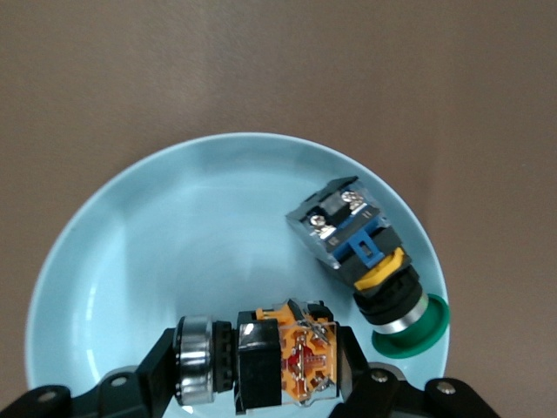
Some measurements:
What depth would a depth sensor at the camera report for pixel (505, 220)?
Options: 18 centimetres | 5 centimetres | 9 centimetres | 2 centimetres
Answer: 18 centimetres
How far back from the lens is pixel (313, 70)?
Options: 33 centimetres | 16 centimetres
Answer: 16 centimetres
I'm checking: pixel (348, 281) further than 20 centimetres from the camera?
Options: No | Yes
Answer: No
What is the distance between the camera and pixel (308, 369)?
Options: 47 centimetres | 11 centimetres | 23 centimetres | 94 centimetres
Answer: 11 centimetres
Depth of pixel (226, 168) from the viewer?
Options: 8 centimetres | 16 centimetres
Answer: 16 centimetres
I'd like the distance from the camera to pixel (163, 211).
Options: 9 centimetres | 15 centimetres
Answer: 15 centimetres
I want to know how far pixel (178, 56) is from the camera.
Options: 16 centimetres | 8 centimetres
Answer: 16 centimetres
